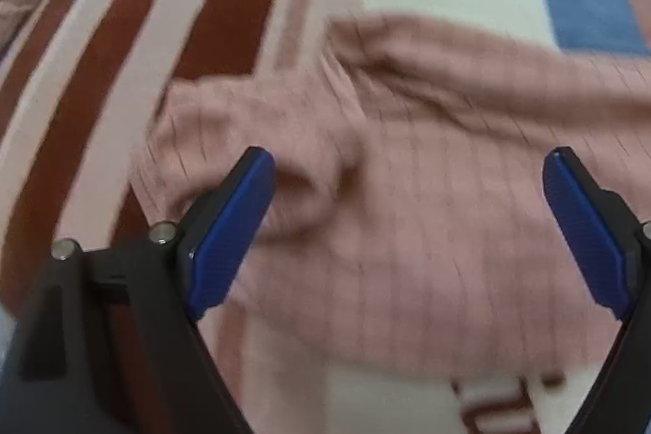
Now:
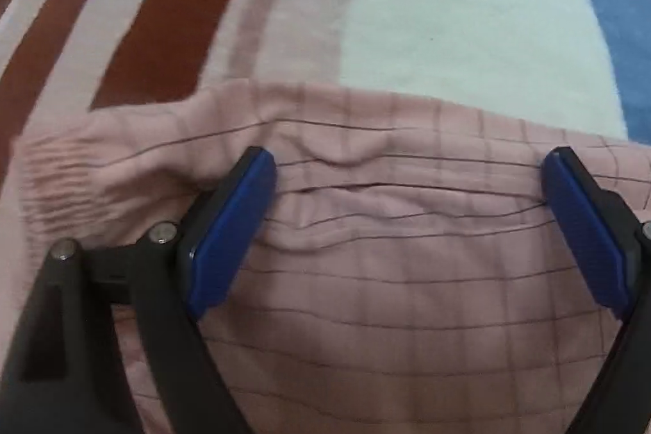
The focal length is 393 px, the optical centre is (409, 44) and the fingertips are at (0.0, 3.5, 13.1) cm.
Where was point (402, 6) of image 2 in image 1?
out of view
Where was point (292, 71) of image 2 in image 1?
[329, 27]
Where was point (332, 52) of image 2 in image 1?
[358, 9]
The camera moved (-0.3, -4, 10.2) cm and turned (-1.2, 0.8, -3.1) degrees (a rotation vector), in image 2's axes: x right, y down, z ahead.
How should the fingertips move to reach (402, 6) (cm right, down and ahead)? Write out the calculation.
Match in image 1: out of view, so can't triangulate
Estimated depth: about 21.2 cm
Right of the camera = (x - centre x) * depth / focal length = (402 - 409) * 21.2 / 393 = -0.4 cm
Down from the camera = (y - centre y) * depth / focal length = (6 - 44) * 21.2 / 393 = -2.0 cm
From the fingertips = (right, down, depth) - fingertips = (-0.4, -2.0, 21.2) - (0.0, 3.5, 13.1) = (-0.4, -5.5, 8.1) cm
If I closed now, would that point be between the fingertips? no
